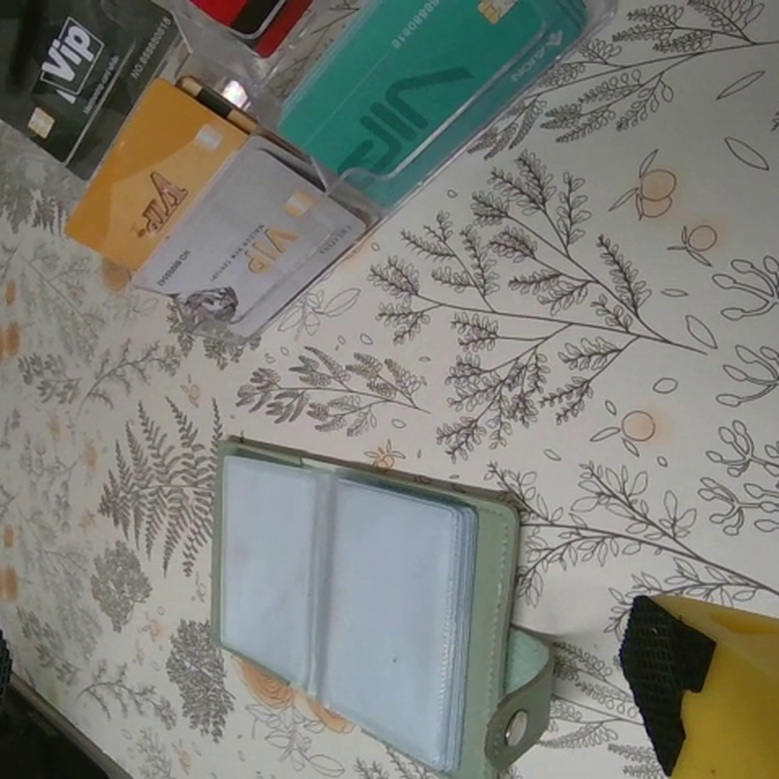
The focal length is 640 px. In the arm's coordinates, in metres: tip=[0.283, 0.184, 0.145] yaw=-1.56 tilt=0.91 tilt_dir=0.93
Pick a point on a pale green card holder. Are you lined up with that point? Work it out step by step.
Pale green card holder: at (508, 674)
Going straight down, the gripper lands at: (631, 522)
Offset right in the picture ≈ -0.042 m
Offset up in the picture ≈ -0.055 m
Picture right, in the arm's axes = (cos(yaw), sin(yaw)) = (cos(-1.56), sin(-1.56)) = (0.011, -1.000)
Picture up, in the arm's axes = (-sin(yaw), cos(yaw)) = (1.000, 0.011)
Move = offset right × picture right + offset up × picture up = -0.042 × (0.011, -1.000) + (-0.055) × (1.000, 0.011) = (-0.055, 0.041) m
Goal = tip + move = (0.283, 0.184) + (-0.055, 0.041) = (0.228, 0.225) m
Length of the move = √((-0.055)² + 0.041²) = 0.069 m
Lined up (within 0.02 m)? 0.069 ≥ 0.02, so no
